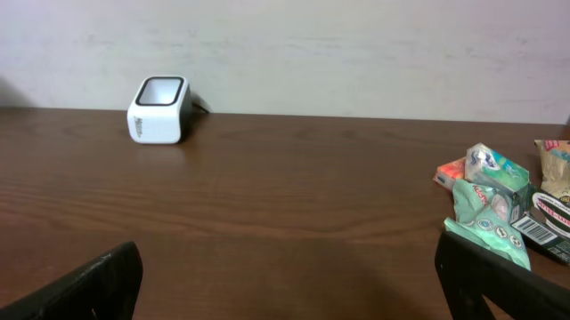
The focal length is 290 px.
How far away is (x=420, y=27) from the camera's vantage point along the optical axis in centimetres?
50.4

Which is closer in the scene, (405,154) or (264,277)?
(264,277)

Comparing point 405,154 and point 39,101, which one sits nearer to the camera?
point 405,154

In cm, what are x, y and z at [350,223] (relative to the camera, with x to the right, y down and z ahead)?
(7.9, 7.5, 33.5)

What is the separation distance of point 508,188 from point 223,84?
49.1 centimetres

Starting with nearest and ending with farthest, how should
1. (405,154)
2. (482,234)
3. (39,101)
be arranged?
(482,234) < (405,154) < (39,101)

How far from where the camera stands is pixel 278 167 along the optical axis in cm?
43.4

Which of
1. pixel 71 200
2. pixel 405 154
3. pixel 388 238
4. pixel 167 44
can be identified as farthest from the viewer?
pixel 167 44

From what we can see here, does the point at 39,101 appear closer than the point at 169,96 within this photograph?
No

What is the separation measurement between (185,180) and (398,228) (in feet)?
0.931

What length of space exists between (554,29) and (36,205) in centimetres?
83.3

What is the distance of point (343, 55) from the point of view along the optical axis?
53.7cm

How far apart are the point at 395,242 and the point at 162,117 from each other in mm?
387

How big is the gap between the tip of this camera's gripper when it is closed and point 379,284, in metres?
0.211

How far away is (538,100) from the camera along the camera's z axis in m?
0.553

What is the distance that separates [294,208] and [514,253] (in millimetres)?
219

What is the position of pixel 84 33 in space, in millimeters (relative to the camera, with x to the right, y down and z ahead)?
(-381, -242, 551)

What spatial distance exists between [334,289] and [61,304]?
23.9cm

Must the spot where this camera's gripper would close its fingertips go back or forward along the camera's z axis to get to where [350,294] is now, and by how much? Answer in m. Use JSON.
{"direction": "forward", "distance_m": 0.163}

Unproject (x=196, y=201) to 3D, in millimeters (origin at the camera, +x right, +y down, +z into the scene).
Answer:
(-109, 54, 367)

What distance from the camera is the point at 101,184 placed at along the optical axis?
0.395 m

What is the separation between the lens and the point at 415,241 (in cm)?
31.1

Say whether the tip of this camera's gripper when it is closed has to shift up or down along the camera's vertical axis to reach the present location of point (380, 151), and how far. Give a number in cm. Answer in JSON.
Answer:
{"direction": "up", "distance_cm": 4.7}

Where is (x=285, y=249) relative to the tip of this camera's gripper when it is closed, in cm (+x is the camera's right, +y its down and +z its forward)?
(0.3, 6.0, 20.8)

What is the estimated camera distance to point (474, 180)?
33.8 cm

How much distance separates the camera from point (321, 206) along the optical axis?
0.359 m

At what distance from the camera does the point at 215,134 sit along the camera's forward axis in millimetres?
526
